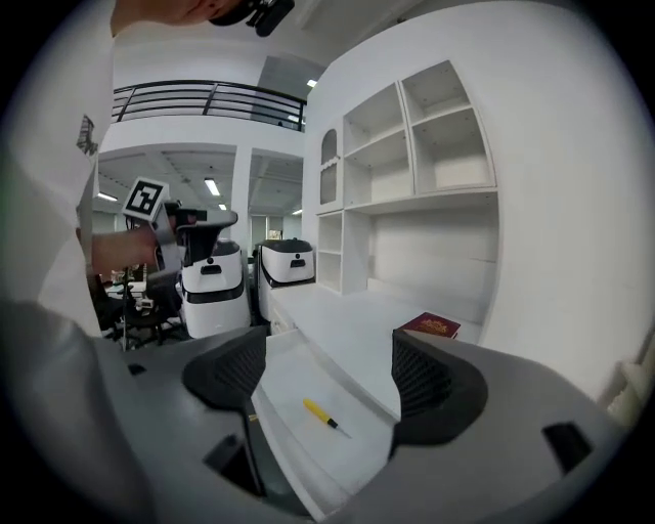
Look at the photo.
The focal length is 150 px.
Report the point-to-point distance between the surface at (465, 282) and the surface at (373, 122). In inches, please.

43.0 in

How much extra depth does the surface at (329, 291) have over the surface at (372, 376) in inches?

26.1 in

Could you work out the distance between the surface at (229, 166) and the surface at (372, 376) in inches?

148.1 in

